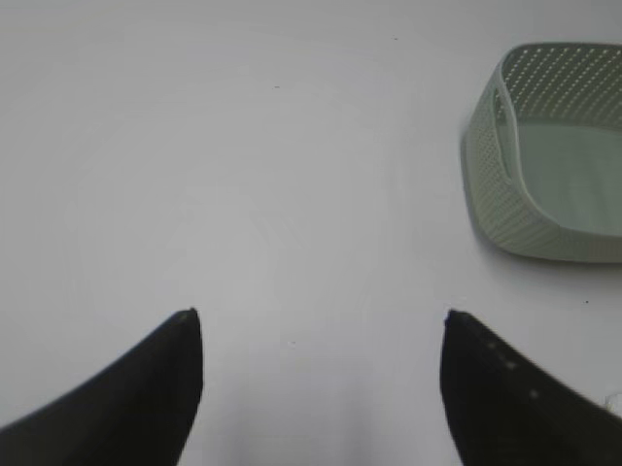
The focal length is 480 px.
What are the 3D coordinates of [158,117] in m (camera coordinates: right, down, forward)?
(-0.128, -0.084, 0.405)

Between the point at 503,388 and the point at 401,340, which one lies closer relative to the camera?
the point at 503,388

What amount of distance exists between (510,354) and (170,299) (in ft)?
0.969

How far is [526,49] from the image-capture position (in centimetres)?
42.7

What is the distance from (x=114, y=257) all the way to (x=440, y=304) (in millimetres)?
255

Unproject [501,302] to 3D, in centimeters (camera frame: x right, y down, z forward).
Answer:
(15.7, 7.0, 39.6)

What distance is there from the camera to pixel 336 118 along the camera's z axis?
437mm

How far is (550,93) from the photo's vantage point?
458 mm

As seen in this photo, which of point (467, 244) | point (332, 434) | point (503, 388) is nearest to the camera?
point (503, 388)

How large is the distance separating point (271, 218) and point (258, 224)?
1.2 cm

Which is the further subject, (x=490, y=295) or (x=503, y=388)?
(x=490, y=295)

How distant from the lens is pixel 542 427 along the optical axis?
71 mm

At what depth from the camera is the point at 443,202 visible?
0.422 m

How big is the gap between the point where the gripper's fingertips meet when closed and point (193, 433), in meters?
0.245

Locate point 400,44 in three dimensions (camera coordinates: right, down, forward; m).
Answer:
(0.091, -0.175, 0.485)

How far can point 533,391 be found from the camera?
0.081m

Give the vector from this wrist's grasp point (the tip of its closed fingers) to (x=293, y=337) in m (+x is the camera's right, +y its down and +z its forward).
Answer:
(-0.015, 0.058, 0.235)

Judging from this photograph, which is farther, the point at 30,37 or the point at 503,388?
the point at 30,37

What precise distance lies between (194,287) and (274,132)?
152 mm

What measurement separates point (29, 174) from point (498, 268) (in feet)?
1.254

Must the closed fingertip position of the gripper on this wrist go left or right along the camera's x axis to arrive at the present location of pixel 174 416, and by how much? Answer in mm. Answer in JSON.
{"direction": "left", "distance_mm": 31}

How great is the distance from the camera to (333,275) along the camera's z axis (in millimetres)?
379

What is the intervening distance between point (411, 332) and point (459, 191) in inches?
5.41

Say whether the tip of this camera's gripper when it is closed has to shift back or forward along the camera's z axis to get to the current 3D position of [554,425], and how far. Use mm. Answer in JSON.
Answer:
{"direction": "back", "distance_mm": 49}

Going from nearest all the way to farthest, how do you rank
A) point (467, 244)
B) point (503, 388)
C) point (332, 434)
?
point (503, 388) → point (332, 434) → point (467, 244)

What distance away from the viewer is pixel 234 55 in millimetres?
443

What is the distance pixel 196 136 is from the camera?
40.4cm
